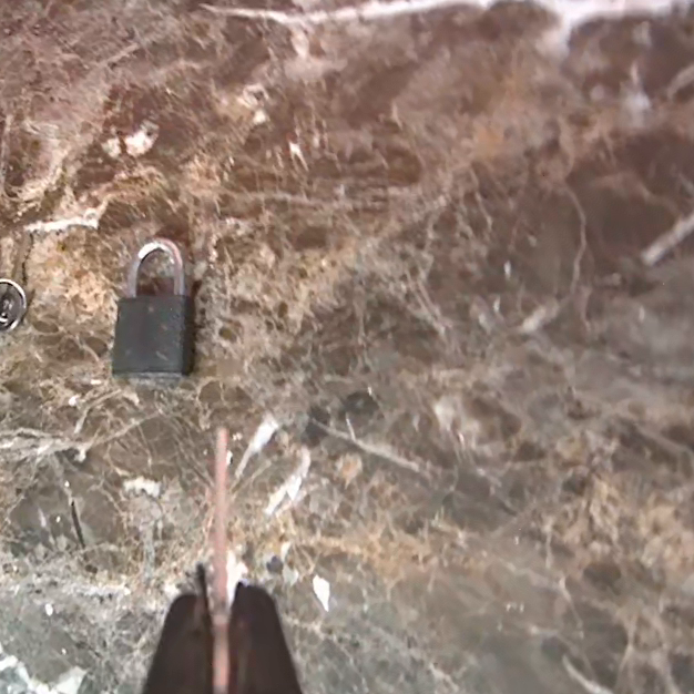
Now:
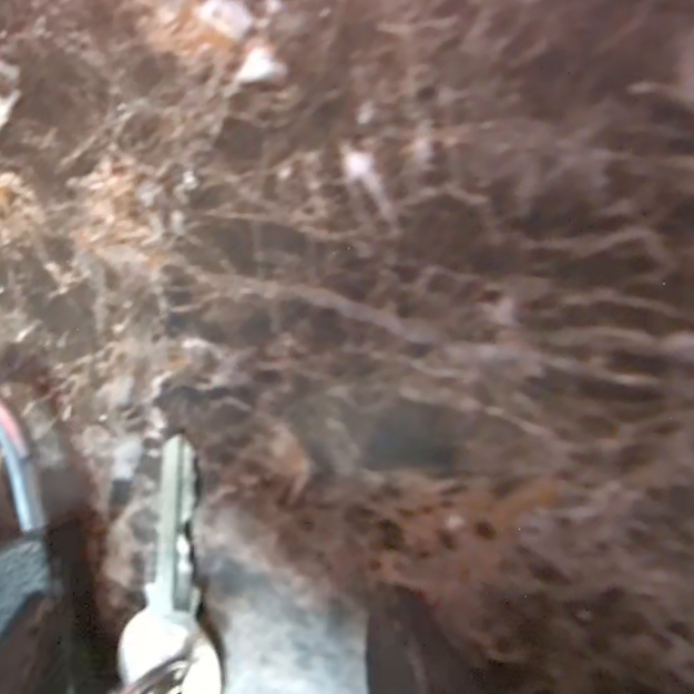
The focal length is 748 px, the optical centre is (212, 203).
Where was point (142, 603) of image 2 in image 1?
[207, 324]
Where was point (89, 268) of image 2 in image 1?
[186, 199]
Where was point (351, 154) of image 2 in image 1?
[292, 145]
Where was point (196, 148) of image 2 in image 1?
[234, 148]
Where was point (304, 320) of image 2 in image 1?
[274, 205]
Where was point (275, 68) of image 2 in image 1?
[265, 118]
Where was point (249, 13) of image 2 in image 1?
[257, 100]
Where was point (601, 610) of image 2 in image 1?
[369, 279]
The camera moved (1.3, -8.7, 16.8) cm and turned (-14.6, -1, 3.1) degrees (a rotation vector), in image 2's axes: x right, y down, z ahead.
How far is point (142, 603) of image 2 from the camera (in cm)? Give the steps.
Same point in image 1: (207, 324)
Lens distortion: small, but non-square pixels can throw off triangulation
Estimated depth: about 11.7 cm
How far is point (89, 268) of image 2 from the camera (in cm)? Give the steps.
Same point in image 1: (186, 199)
Lens distortion: small
With the camera's turn undone = (186, 199) rotated by (14.6, 1, -3.1) degrees = (193, 5)
Disparity in y = 5 - 268 = -263 px
Pixels from centre = 5 - 203 = -198 px
Depth = (focal length * move down - pixels from centre * move ahead) / disparity = (748 * (-8.7) - (-198) * 16.8) / (-263) = (-6507.6 - (-3326.4)) / (-263) = -3181.2 / (-263) = 12.1 cm
